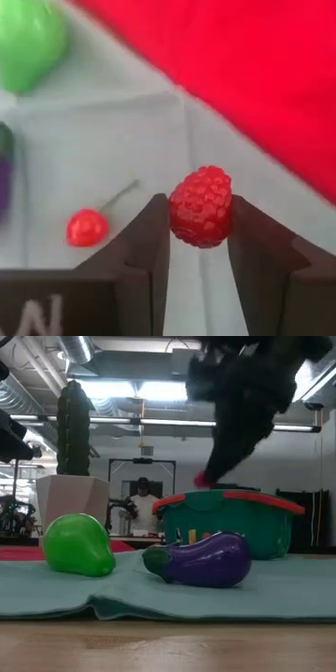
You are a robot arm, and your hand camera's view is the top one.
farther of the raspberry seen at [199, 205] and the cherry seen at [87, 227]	The cherry.
